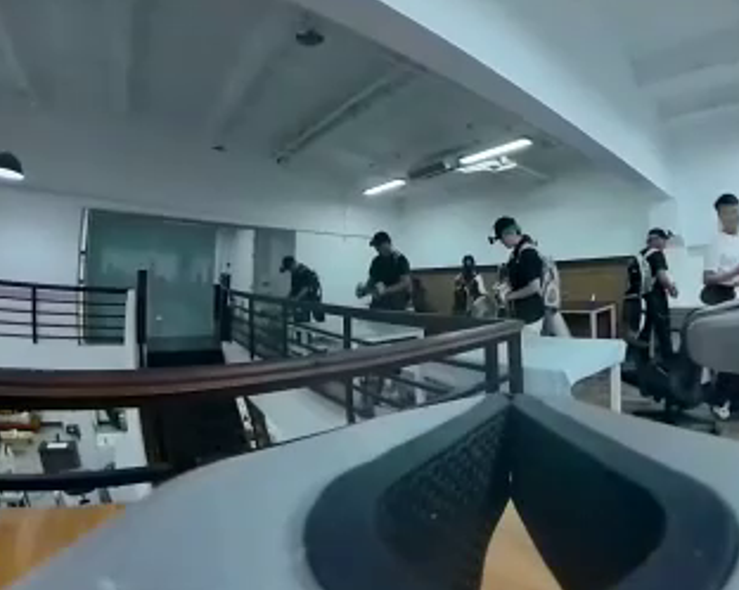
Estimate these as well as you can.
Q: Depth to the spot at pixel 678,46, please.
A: Estimated at 84in.
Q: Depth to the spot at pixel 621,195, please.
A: Estimated at 161in.
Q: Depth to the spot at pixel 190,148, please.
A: Estimated at 237in.
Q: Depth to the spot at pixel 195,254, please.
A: Estimated at 272in.
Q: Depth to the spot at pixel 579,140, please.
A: Estimated at 82in.
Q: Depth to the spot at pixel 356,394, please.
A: Estimated at 119in.
